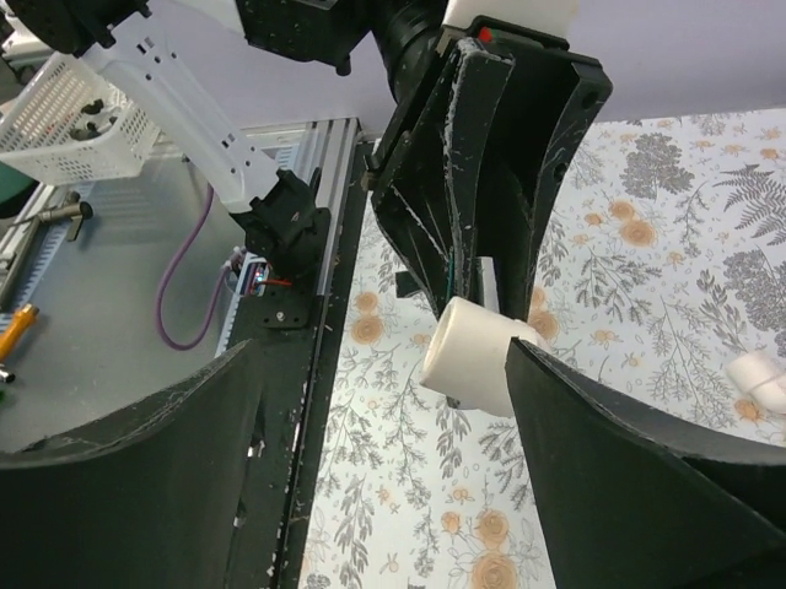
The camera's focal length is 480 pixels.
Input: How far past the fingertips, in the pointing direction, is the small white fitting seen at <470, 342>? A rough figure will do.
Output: 11 mm
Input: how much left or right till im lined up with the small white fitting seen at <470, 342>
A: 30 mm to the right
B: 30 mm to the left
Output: A: 30 mm to the right
